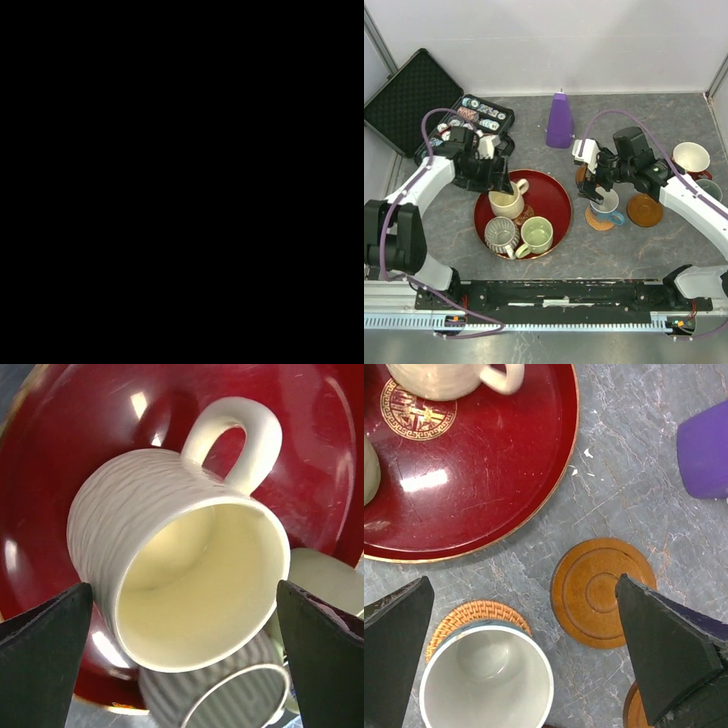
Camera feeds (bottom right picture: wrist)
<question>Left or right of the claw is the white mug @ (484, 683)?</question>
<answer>left</answer>
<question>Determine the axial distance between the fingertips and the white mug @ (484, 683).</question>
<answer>0.010 m</answer>
